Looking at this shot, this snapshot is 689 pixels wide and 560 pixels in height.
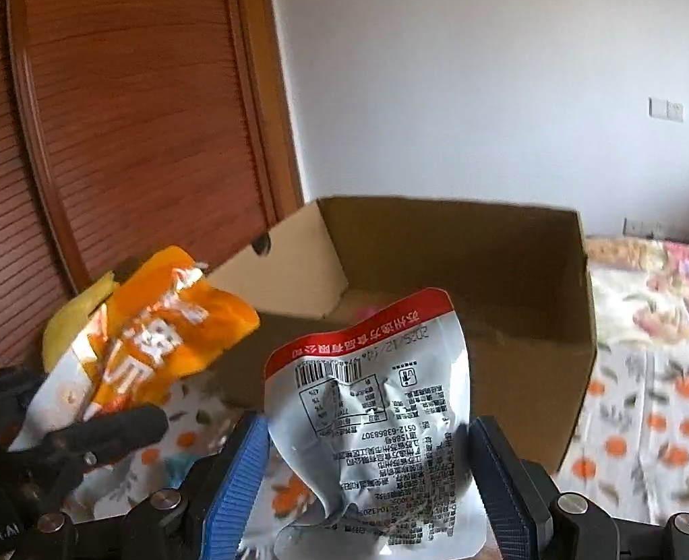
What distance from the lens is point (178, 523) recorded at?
0.222ft

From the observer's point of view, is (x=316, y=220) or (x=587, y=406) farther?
(x=316, y=220)

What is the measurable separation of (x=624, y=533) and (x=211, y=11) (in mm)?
1311

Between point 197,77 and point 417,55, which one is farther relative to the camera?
point 417,55

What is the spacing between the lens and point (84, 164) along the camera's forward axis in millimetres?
747

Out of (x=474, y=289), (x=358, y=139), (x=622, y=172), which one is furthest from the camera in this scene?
(x=358, y=139)

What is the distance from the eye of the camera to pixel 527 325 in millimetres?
409

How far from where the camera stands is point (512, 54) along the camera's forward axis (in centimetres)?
157.1

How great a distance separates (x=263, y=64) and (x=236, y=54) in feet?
3.215

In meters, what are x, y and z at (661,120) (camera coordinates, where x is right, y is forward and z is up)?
(1.393, 1.356, 0.753)

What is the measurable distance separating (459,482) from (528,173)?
1984 mm

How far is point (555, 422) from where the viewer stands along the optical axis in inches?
8.86

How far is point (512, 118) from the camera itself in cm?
172.1

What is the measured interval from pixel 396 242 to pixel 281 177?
185.4 centimetres

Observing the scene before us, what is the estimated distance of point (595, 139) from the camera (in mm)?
1566

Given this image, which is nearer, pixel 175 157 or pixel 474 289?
pixel 474 289

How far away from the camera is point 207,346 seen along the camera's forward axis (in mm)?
179

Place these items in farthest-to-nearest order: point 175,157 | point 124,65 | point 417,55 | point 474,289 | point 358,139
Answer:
point 358,139 → point 417,55 → point 175,157 → point 124,65 → point 474,289

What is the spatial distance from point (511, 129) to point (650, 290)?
1147mm

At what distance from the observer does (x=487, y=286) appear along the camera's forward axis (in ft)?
1.466

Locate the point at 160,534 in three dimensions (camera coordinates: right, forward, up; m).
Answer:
(-0.035, 0.061, -0.047)

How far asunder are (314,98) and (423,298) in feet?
7.374

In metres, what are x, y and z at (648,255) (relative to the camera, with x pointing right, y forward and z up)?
(0.875, 0.970, 0.089)
